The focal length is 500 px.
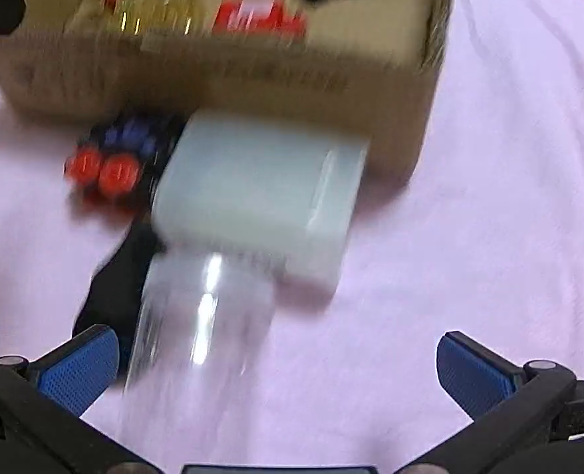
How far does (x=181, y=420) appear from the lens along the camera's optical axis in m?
0.20

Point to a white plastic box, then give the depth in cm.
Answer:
[260,188], 20.3 cm

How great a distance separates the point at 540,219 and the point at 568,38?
0.16 m

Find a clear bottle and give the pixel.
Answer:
(203, 308)

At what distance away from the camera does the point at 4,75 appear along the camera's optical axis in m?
0.24

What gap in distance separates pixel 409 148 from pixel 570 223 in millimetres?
101

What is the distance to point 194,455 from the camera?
19.1cm

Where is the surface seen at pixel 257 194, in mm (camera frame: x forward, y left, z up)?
(202, 14, 17)

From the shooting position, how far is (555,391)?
0.08 m

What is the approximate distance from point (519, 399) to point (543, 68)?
0.28 m

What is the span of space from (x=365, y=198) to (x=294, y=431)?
0.383 ft

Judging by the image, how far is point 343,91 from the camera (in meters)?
0.20

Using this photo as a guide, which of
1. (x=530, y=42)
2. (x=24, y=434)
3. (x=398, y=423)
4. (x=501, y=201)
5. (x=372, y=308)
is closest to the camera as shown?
(x=24, y=434)

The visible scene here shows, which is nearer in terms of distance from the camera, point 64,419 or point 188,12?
point 64,419

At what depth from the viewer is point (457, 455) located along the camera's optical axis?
0.06 meters

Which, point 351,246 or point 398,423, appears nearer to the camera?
point 398,423

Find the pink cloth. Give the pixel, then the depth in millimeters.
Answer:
[563, 195], 240 millimeters

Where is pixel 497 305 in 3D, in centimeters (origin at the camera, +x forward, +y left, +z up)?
(21.6, -9.6, -3.2)

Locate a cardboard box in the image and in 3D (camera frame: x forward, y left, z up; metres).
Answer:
(230, 82), at (0.209, 0.027, 0.068)

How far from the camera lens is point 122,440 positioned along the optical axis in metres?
0.19

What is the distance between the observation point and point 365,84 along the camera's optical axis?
0.623 feet
